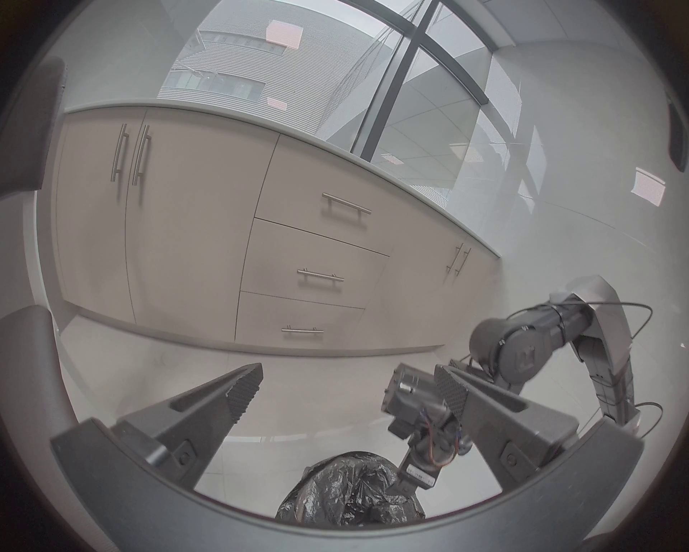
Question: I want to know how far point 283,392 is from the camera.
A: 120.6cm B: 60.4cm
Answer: B: 60.4cm

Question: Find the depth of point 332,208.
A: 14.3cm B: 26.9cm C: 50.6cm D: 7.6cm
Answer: C: 50.6cm

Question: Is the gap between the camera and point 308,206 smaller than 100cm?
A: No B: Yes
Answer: B: Yes

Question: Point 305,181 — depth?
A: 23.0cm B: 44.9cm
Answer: B: 44.9cm

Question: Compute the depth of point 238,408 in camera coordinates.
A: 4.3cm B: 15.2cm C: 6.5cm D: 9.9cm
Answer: C: 6.5cm

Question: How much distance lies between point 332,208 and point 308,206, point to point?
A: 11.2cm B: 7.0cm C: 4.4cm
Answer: B: 7.0cm

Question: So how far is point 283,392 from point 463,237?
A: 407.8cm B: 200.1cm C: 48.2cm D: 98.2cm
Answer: D: 98.2cm

